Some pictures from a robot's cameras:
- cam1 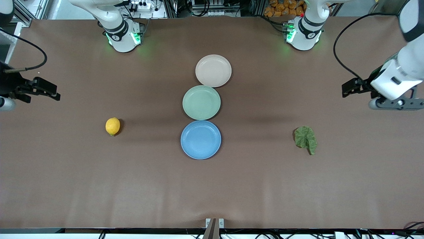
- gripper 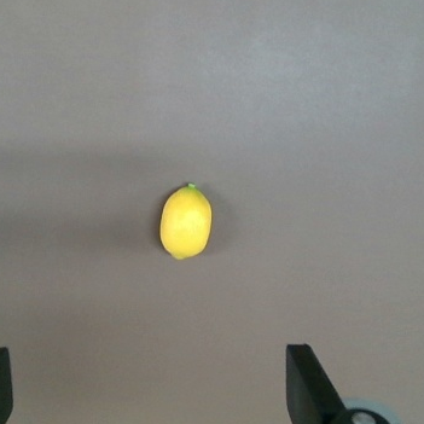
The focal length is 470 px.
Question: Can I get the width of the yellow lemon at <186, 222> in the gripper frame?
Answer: about 6.2cm

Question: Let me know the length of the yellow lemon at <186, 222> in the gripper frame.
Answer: about 9.1cm

